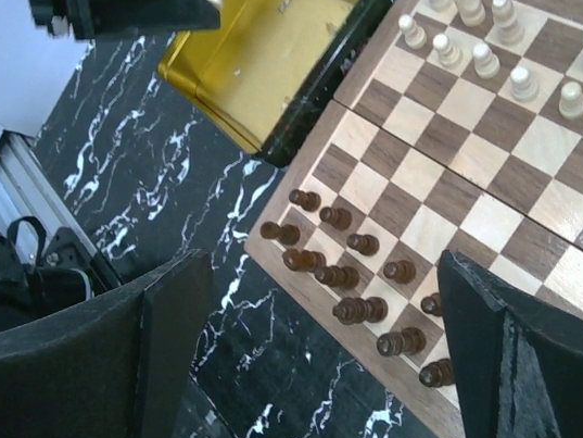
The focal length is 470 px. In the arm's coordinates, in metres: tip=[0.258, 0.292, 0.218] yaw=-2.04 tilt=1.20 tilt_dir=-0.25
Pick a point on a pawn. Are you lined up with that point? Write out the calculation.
Pawn: pixel (488, 64)
Where the gripper would land if lowered straight down: (468, 296)
Offset right in the image: about 0.030 m
Offset up in the image: about 0.147 m
Image right, in the arm's axes = (cos(yaw), sin(yaw)) = (cos(-2.04), sin(-2.04)) = (-0.452, -0.892)
Image up, in the arm's axes = (-sin(yaw), cos(yaw)) = (0.892, -0.452)
Move = offset right * image right + offset up * image up = 0.030 * (-0.452, -0.892) + 0.147 * (0.892, -0.452) = (0.118, -0.093) m
Target = tip + move = (0.258, 0.292) + (0.118, -0.093) = (0.376, 0.199) m
Length of the move = sqrt(0.118^2 + (-0.093)^2) = 0.150 m
Lined up (within 0.02 m)? 0.150 >= 0.02, so no
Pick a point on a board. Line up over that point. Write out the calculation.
Board: pixel (410, 161)
Where the gripper would land if lowered straight down: (468, 296)
Offset right in the image: about -0.033 m
Offset up in the image: about 0.096 m
Image right, in the arm's axes = (cos(yaw), sin(yaw)) = (cos(-2.04), sin(-2.04)) = (-0.452, -0.892)
Image up, in the arm's axes = (-sin(yaw), cos(yaw)) = (0.892, -0.452)
Move = offset right * image right + offset up * image up = -0.033 * (-0.452, -0.892) + 0.096 * (0.892, -0.452) = (0.101, -0.014) m
Target = tip + move = (0.258, 0.292) + (0.101, -0.014) = (0.359, 0.278) m
Length of the move = sqrt(0.101^2 + (-0.014)^2) = 0.102 m
Already lined up (within 0.02 m)? 0.102 >= 0.02, so no
